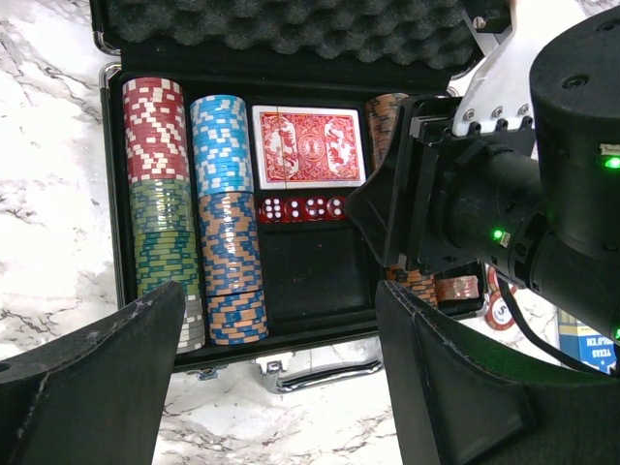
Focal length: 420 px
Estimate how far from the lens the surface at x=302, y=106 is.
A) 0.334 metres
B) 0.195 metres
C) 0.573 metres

A)

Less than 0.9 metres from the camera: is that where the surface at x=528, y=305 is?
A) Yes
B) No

A)

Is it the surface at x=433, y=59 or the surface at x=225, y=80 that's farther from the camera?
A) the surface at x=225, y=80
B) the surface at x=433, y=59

B)

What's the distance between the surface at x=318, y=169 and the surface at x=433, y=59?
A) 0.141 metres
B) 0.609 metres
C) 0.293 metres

A)

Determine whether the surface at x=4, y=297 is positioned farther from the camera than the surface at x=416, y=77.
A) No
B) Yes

A)

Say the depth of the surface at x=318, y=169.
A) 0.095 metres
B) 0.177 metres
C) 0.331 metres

C)

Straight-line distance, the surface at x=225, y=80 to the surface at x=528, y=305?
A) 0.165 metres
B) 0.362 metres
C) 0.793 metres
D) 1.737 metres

B)

